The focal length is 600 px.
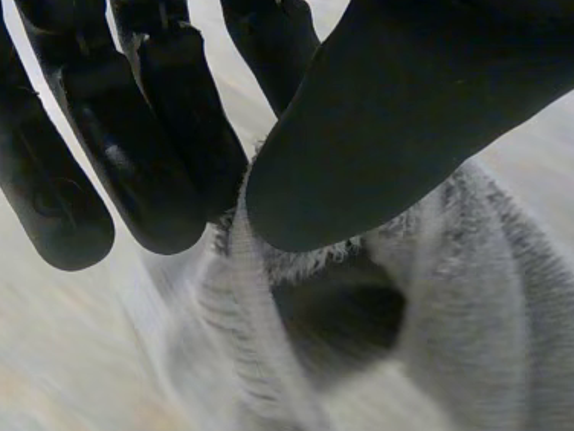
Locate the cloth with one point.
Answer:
(492, 349)

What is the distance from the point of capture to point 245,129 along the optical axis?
1.999 feet

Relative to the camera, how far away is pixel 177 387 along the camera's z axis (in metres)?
0.51

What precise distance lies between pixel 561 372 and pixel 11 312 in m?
0.48

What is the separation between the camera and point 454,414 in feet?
1.65

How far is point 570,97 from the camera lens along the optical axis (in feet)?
2.06

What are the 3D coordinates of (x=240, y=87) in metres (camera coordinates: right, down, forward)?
(-0.049, -0.130, 0.625)

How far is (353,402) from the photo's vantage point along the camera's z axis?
0.51 metres

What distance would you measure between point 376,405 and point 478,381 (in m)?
0.09

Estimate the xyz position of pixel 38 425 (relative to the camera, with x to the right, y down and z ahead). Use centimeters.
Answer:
(-21.4, 18.1, 48.9)

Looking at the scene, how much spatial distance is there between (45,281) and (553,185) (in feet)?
1.59

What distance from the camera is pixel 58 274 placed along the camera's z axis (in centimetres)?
54.0

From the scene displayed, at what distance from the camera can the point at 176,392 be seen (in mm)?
504

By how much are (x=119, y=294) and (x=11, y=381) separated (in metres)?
0.12

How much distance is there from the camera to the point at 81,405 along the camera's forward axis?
49.7 centimetres
